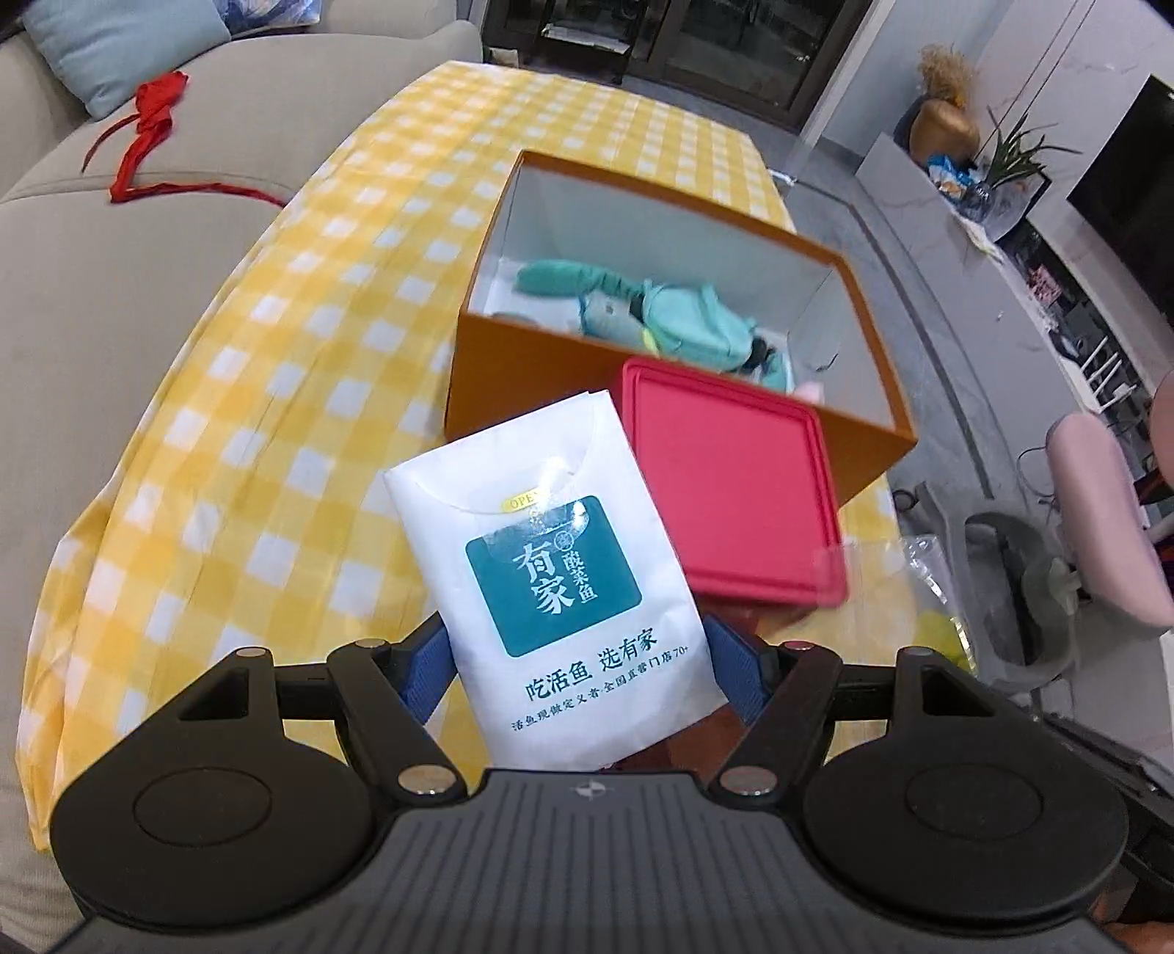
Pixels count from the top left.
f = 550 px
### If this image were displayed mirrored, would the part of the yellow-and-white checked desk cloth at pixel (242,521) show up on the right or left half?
Right.

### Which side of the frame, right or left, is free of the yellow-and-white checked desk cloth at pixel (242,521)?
Right.

